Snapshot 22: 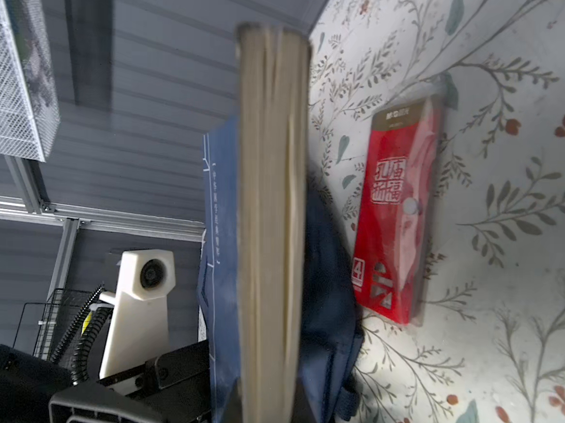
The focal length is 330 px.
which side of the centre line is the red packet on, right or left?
Right.

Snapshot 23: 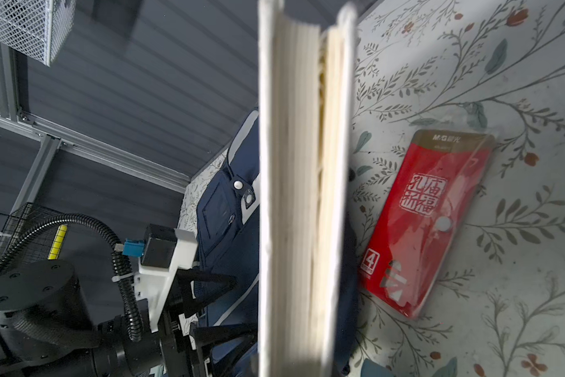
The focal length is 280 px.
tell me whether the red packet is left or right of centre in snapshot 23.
Right.

